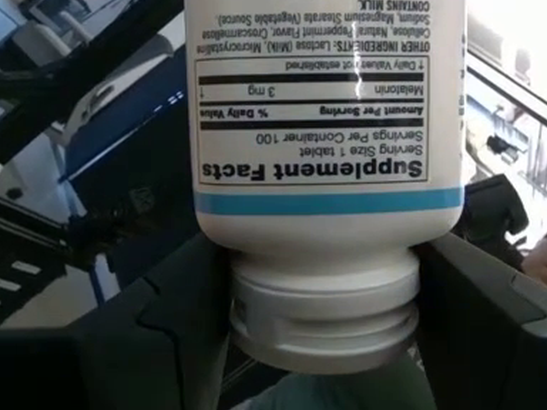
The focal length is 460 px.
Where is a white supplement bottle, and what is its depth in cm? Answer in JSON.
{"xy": [325, 69], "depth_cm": 7.3}
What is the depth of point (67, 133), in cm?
210.9
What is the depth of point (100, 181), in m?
2.760
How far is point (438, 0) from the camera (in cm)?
7.5
